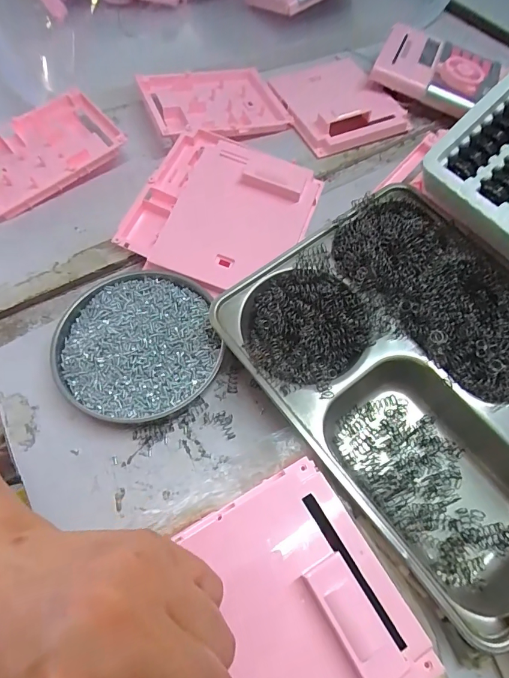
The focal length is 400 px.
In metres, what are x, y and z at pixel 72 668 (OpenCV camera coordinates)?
(-0.053, 0.097, 0.118)

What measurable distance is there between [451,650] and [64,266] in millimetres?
422

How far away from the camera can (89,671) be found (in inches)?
4.67

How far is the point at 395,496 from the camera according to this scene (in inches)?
11.32

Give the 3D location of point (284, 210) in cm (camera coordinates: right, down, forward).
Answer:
(2.9, -12.4, 38.9)

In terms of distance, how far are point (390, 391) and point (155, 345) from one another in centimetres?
19.5

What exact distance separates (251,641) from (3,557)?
0.125m

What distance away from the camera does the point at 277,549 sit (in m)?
0.226

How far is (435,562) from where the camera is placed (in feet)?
0.882

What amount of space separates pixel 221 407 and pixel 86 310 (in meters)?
0.144

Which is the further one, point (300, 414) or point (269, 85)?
point (269, 85)

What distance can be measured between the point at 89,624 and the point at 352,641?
5.20 inches

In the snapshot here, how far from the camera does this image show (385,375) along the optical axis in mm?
316

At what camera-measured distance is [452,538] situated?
0.275 m

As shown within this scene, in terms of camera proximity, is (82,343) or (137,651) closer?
(137,651)

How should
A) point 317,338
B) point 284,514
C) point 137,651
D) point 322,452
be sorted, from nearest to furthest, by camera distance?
point 137,651
point 284,514
point 322,452
point 317,338

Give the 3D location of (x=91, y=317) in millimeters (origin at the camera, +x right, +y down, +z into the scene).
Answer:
(-140, -18, 345)

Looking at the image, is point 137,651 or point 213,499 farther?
point 213,499

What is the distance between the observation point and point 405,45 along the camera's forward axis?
0.503 meters

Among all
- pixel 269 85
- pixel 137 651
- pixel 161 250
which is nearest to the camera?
pixel 137 651

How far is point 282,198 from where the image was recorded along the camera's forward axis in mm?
386

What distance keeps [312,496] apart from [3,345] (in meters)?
0.288

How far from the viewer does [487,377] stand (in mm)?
284
